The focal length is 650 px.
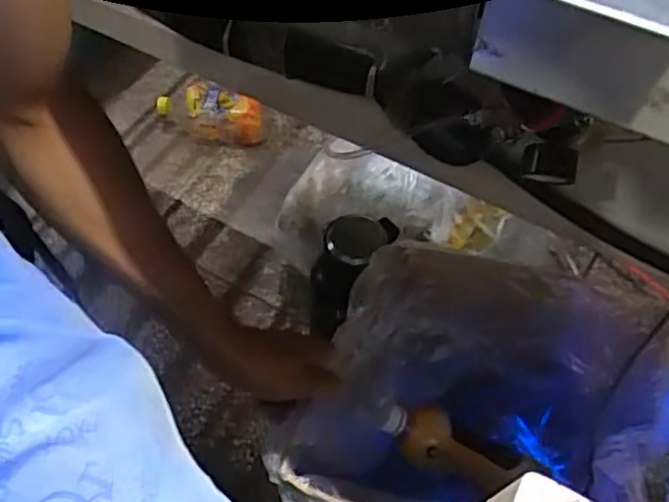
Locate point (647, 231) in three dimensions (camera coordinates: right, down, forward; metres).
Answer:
(0.277, -0.017, 0.573)

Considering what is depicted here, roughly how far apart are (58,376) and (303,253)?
0.595 meters

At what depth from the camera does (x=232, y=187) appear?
1.137m

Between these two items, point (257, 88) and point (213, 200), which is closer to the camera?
point (257, 88)

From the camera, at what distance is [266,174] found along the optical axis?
117.8 centimetres

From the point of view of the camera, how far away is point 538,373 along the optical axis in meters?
0.692

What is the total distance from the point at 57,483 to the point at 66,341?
0.074m

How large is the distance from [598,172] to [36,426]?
488 millimetres

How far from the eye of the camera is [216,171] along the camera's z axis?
1.151 metres

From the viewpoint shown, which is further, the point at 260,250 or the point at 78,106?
the point at 260,250

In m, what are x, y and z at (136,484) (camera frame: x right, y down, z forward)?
(-0.101, 0.119, 0.331)

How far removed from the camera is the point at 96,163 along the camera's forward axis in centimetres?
47.0

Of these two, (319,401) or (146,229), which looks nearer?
(146,229)

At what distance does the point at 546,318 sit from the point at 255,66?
384 millimetres

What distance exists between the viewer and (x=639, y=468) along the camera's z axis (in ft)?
1.545

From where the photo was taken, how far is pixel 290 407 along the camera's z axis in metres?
0.551

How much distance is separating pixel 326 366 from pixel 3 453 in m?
0.290

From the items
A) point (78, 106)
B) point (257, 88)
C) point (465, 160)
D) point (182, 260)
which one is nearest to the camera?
point (78, 106)

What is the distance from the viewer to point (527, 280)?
0.597 m

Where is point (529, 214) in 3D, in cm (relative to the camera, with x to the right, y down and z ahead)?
(19.8, -3.7, 65.7)

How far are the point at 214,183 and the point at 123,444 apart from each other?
2.715 ft

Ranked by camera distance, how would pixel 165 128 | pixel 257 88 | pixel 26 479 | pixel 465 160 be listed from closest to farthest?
pixel 26 479
pixel 465 160
pixel 257 88
pixel 165 128

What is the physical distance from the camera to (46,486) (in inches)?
12.52
